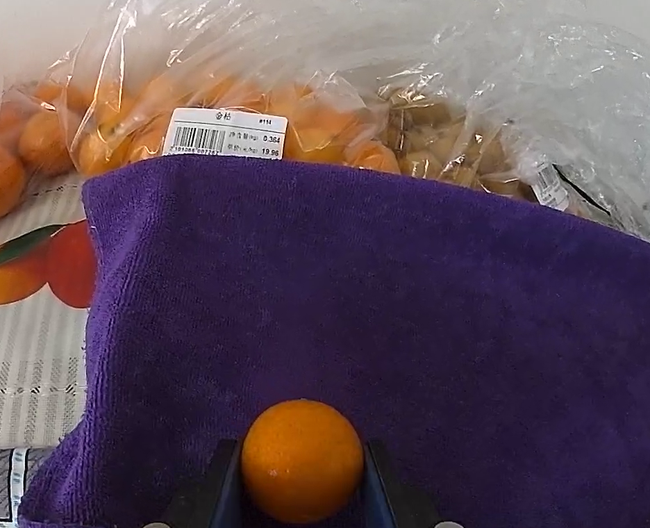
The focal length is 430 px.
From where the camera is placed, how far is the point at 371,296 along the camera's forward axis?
170mm

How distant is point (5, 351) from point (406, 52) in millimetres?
254

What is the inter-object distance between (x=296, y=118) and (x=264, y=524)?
16.9cm

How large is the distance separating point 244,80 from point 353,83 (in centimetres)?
6.1

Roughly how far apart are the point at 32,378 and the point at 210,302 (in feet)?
0.252

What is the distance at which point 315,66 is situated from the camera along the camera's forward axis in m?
0.215

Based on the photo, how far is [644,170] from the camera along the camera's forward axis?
274mm

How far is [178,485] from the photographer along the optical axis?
0.099 metres

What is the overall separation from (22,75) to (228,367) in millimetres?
235

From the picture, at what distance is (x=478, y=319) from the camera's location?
0.176m

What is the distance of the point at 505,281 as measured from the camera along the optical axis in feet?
0.630

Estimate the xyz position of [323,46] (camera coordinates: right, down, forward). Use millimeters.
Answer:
(1, -121, 214)

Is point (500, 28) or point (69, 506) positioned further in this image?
point (500, 28)

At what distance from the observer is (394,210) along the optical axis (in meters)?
0.173

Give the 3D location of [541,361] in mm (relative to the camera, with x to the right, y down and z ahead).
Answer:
(97, 39, 169)

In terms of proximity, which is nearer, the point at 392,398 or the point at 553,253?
the point at 392,398

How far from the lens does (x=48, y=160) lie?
19.3 cm

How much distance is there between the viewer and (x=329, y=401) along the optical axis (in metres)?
0.139

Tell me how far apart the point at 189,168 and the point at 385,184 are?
0.253 feet

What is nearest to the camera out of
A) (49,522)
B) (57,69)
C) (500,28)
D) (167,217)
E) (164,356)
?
(49,522)

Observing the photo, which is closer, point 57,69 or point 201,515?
point 201,515

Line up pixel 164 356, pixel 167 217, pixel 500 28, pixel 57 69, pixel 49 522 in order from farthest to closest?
pixel 500 28
pixel 57 69
pixel 167 217
pixel 164 356
pixel 49 522

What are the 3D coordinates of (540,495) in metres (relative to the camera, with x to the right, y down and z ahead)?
(0.084, 0.082, 0.129)
